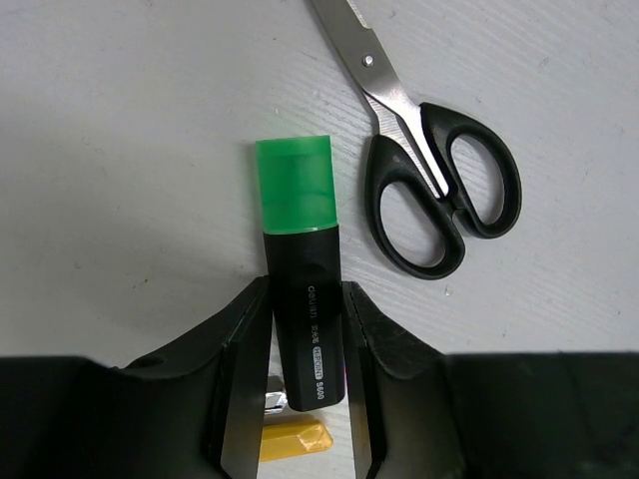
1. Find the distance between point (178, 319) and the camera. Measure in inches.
Close to 5.8 inches.
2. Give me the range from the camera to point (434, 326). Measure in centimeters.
Depth: 17.0 centimeters.
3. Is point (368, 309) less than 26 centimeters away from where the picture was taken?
yes
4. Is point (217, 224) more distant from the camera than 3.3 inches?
yes
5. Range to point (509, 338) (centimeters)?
Around 17.9 centimeters.
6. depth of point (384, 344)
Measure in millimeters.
Roughly 83 millimeters.
